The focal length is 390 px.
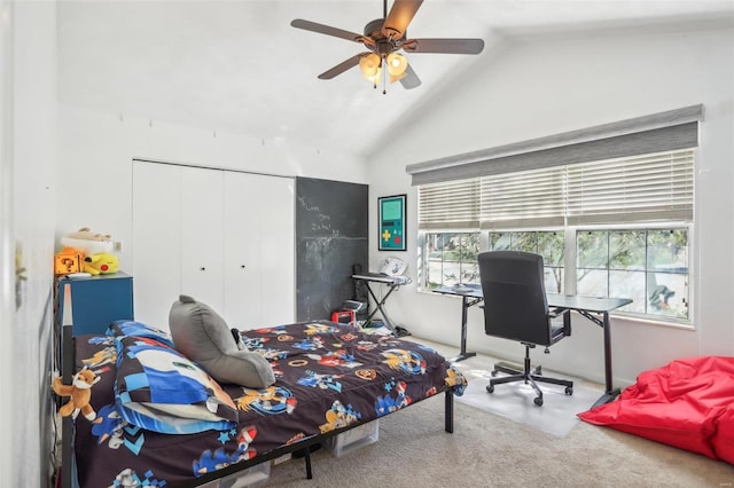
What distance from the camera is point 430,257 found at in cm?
502

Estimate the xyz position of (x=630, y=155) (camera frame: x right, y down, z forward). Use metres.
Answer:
(2.16, -0.73, 3.20)

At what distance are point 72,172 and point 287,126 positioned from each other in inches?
83.7

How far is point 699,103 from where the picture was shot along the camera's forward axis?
2867 mm

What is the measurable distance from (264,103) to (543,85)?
9.13 feet

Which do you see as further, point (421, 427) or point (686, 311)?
point (686, 311)

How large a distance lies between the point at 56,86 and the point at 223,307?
248cm

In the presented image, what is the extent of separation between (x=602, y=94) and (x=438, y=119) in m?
1.78

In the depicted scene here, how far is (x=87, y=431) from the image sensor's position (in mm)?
1374

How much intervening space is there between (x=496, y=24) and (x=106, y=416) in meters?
3.99

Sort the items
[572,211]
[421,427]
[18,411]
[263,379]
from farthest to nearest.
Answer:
[572,211]
[421,427]
[263,379]
[18,411]

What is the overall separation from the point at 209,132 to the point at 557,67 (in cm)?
358

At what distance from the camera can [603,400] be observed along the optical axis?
291cm

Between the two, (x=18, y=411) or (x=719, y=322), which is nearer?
(x=18, y=411)

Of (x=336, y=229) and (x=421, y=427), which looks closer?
(x=421, y=427)

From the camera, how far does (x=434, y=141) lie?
475 cm

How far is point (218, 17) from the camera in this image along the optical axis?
2.94 meters

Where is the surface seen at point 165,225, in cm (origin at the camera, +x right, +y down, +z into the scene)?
(-203, -19, 392)

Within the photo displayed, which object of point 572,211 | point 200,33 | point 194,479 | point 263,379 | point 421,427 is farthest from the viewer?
point 572,211

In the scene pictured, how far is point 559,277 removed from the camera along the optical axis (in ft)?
12.4

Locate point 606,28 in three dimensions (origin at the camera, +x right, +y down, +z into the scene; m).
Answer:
(1.97, -1.78, 3.20)

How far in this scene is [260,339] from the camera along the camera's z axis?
2.75 m

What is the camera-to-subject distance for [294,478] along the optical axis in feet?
6.62
